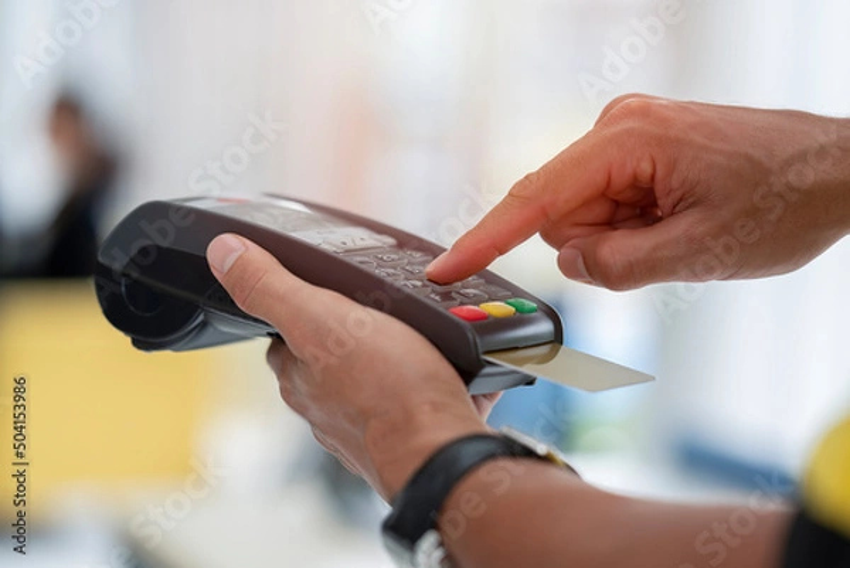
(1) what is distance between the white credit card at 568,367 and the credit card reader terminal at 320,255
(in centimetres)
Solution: 10.6
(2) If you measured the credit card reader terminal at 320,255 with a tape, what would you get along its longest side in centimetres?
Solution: 20.7
